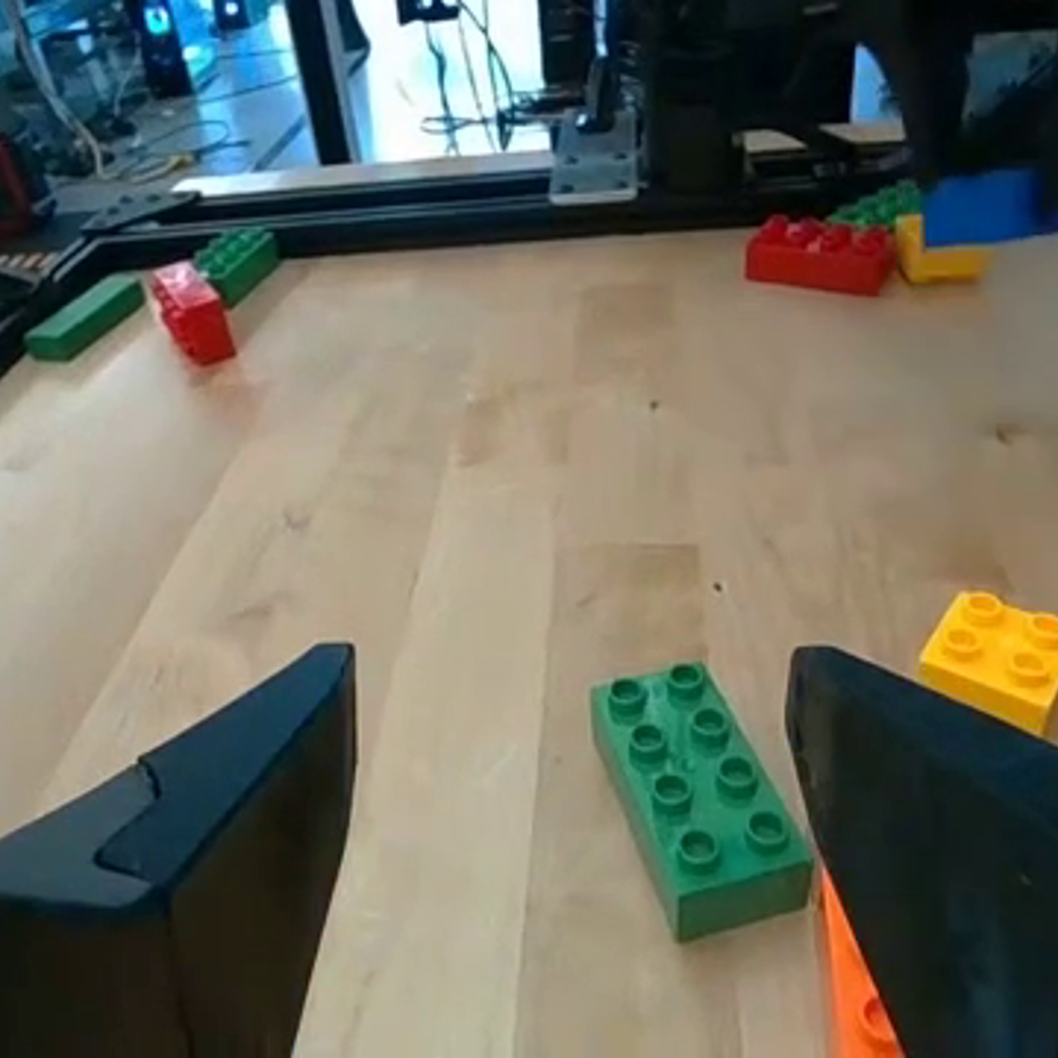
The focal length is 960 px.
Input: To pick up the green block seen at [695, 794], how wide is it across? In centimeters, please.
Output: 3.4 cm wide.
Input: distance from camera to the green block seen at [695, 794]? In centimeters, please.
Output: The green block seen at [695, 794] sits about 22.3 cm away.
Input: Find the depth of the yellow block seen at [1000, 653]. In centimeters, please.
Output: Its depth is about 24.5 cm.
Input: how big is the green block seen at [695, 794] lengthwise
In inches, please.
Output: Roughly 2.6 in at its longest.
